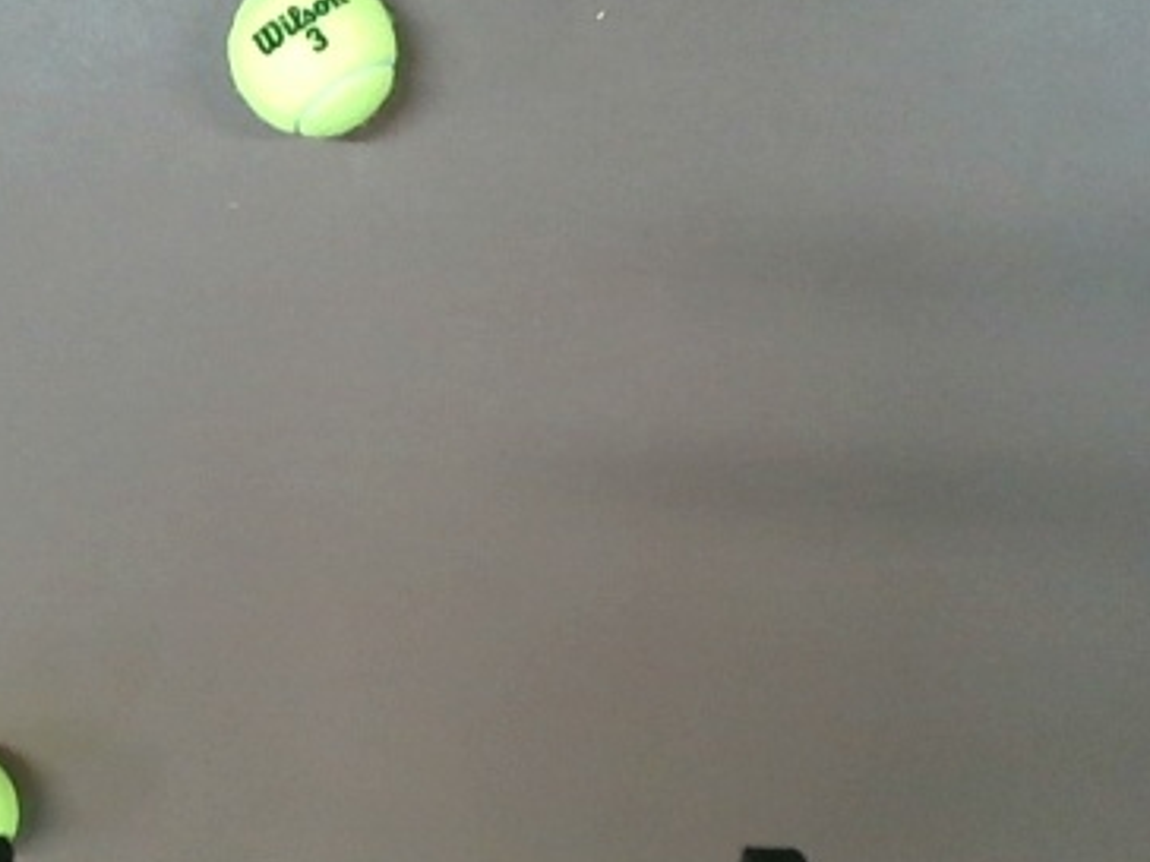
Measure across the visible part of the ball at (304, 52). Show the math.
Physical size ≈ 6.8 cm
Endpoints: (229, 52), (396, 52)
Apparent size = 396 - 229 = 167 px
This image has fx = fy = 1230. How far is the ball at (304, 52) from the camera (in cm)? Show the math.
Depth = focal length × physical size / apparent size = 1230 × 6.8 / 167 = 50.1 cm
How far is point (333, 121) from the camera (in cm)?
50.6
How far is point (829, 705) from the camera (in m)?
0.620
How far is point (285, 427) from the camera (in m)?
0.591
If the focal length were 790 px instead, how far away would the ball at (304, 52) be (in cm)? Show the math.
Depth = focal length × physical size / apparent size = 790 × 6.8 / 167 = 32.2 cm
